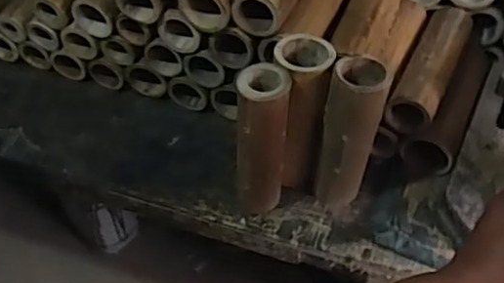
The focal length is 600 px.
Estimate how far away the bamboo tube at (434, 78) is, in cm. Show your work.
Edges: (460, 9), (398, 133)
Real size ≈ 15.8 cm
Size in the image = √((460 − 398)² + (133 − 9)²) = 139 px
Depth = focal length × real size ÷ size in the image = 600 × 15.8 ÷ 139 = 68.2 cm
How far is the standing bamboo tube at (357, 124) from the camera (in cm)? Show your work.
Edges: (365, 55), (333, 211)
Real size ≈ 16.2 cm
Size in the image = √((365 − 333)² + (211 − 55)²) = 159 px
Depth = focal length × real size ÷ size in the image = 600 × 16.2 ÷ 159 = 61.1 cm
